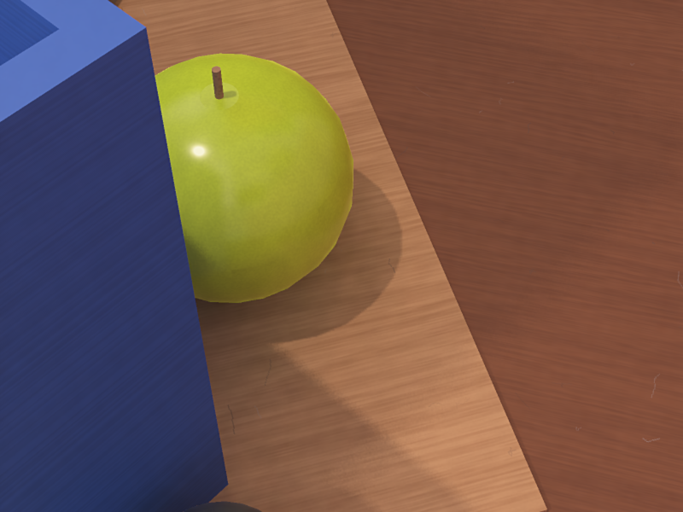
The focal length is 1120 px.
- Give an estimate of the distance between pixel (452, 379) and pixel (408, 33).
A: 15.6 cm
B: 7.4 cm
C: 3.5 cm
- A
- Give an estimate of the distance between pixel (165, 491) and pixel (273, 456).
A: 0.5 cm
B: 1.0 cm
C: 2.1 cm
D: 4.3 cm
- D
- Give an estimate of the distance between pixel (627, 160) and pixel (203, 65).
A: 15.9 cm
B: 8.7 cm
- A
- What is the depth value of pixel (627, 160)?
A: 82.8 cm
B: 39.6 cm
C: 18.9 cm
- B
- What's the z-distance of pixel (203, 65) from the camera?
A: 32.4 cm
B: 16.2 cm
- A
